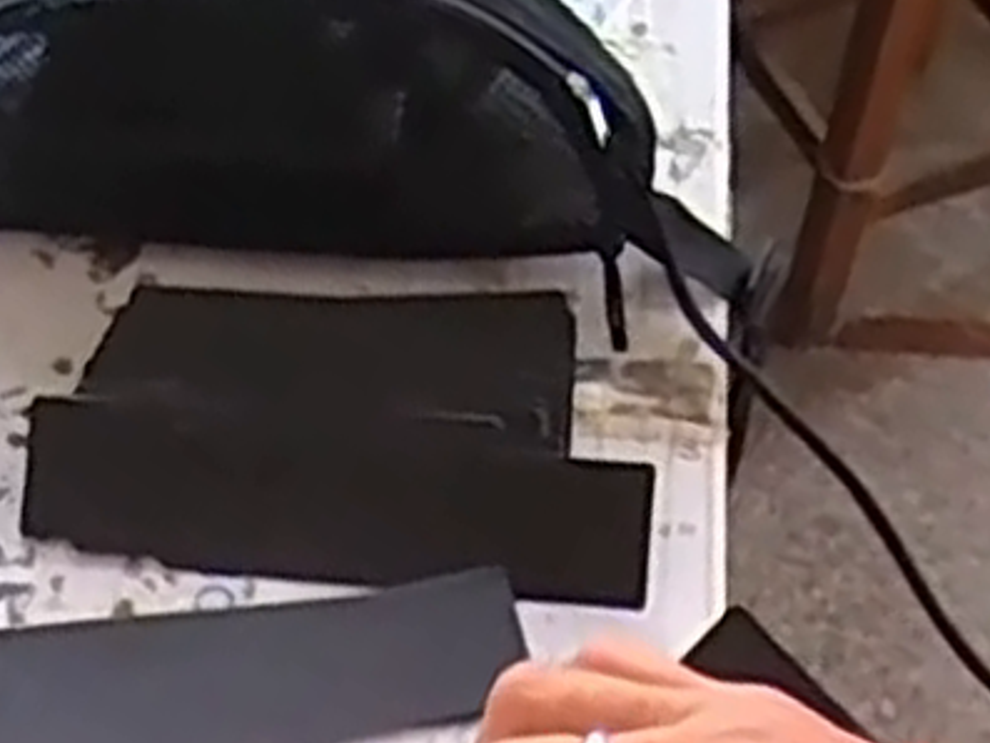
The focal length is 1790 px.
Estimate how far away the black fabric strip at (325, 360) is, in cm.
58.5
